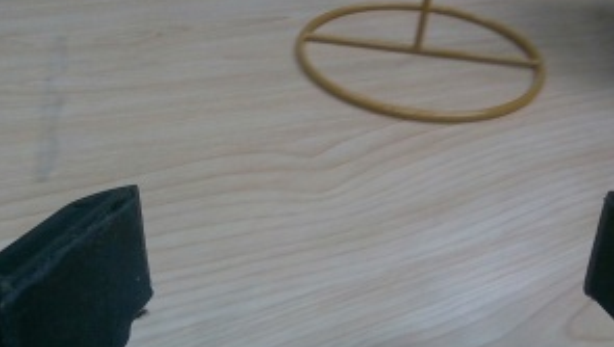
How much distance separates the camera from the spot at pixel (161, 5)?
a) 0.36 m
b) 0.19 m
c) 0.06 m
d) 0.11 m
a
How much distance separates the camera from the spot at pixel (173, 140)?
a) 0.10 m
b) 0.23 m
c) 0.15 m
b
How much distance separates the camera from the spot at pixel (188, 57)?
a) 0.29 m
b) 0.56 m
a
